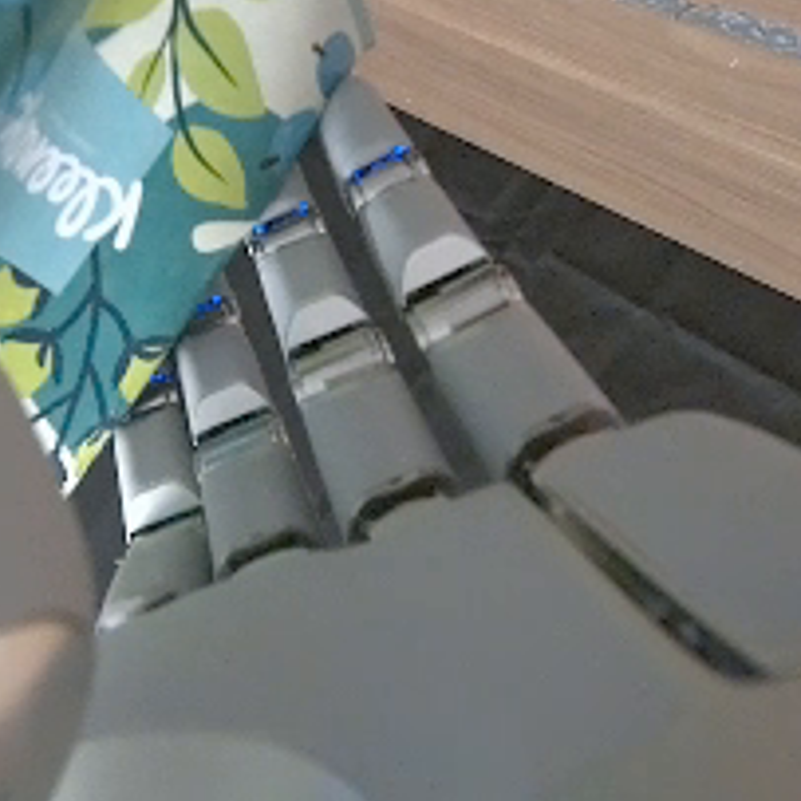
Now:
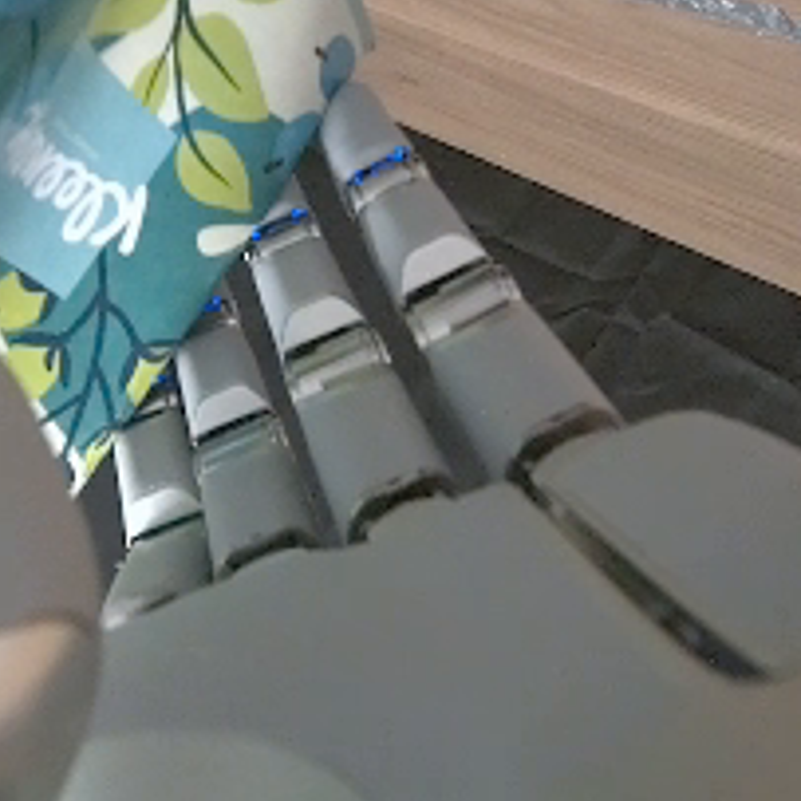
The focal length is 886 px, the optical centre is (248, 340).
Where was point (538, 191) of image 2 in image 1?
[441, 137]
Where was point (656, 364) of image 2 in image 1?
[541, 298]
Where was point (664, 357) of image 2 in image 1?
[548, 293]
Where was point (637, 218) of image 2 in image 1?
[527, 163]
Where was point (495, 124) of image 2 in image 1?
[399, 71]
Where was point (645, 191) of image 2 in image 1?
[532, 137]
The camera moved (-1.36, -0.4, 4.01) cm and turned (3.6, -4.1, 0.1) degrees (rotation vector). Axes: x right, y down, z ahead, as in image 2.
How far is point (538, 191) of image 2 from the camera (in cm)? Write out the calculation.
Same point in image 1: (441, 137)
Lens distortion: small, but non-square pixels can throw off triangulation
Estimated depth ≈ 68.8 cm
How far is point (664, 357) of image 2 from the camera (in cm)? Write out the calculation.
Same point in image 1: (548, 293)
Lens distortion: small
Without the rotation = (548, 293) rotated by (-3.6, 4.1, -0.1) degrees = (620, 348)
Shift in x = 620 − 664 = -44 px
Pixels from centre = 620 − 248 = 372 px
Depth = (focal length × move right − pixels from centre × move ahead) / shift = (886 × (-1.36) − 372 × 4.01) / (-44) = (-1204.96 − 1491.72) / (-44) = -2696.68 / (-44) = 61.3 cm
